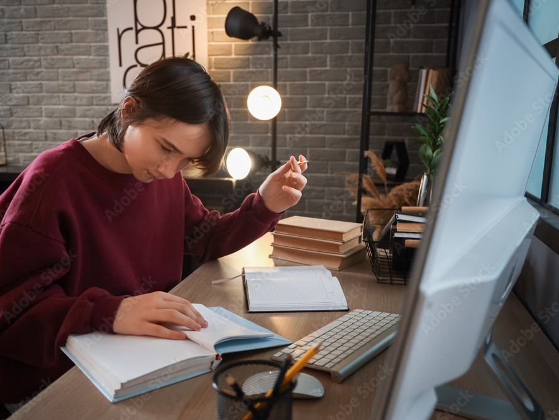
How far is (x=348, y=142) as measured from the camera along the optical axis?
9.22ft

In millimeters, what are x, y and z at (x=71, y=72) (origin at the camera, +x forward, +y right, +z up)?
(3026, -1363, 900)

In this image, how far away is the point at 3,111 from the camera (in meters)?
3.15

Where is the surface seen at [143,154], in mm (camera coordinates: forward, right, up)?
(992, -294, 119)

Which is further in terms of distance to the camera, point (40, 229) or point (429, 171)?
point (429, 171)

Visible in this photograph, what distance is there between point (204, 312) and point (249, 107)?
1282 mm

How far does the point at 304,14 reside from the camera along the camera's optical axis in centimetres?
271

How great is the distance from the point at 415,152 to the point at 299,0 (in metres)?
1.12

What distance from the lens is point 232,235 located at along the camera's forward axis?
1276 millimetres

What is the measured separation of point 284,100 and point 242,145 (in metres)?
0.40

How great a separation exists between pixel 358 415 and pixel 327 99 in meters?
2.37

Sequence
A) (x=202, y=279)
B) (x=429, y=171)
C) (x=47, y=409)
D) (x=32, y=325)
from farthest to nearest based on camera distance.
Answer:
(x=429, y=171) → (x=202, y=279) → (x=32, y=325) → (x=47, y=409)

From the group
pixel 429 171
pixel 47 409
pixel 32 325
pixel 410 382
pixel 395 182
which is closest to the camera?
pixel 410 382

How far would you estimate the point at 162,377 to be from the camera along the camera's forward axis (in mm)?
662

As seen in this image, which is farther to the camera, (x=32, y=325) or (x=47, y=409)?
(x=32, y=325)

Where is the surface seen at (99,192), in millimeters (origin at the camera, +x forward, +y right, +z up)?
(1017, -398, 37)

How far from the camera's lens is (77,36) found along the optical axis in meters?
2.98

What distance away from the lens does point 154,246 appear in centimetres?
118

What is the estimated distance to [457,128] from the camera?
0.30 meters

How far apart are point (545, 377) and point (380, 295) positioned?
15.2 inches

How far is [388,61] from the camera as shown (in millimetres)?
2639

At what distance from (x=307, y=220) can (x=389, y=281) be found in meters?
0.35
